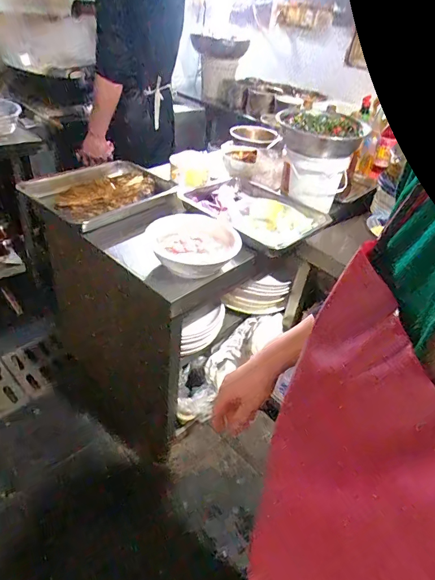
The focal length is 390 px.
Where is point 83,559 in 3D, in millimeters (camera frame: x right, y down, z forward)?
(-385, 772, 1109)

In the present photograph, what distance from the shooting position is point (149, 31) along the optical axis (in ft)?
4.464

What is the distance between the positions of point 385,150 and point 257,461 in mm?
1304

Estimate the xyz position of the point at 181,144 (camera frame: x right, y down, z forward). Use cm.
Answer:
(-20.1, -81.6, 216.7)

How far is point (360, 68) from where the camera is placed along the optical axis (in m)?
2.104

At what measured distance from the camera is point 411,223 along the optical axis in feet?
3.884

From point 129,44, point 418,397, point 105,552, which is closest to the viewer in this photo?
point 418,397

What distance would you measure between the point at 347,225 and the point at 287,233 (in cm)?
29.4

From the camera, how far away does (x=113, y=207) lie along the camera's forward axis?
3.475 feet

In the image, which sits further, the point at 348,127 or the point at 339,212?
the point at 339,212

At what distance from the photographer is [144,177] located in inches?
48.40

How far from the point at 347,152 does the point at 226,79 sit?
4.512ft

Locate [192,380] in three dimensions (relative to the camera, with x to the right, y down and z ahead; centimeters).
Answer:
(-8.3, 29.7, 127.6)

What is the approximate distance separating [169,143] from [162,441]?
1.328 meters

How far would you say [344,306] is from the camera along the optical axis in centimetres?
27.3

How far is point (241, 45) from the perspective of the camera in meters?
2.196

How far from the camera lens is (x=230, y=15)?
214.1 cm

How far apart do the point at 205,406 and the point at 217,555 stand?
0.443 m

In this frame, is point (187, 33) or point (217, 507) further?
point (187, 33)

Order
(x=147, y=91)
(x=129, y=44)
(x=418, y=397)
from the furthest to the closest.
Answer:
(x=147, y=91) → (x=129, y=44) → (x=418, y=397)

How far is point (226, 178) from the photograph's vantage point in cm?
132.9

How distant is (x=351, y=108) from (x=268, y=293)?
1.419 m
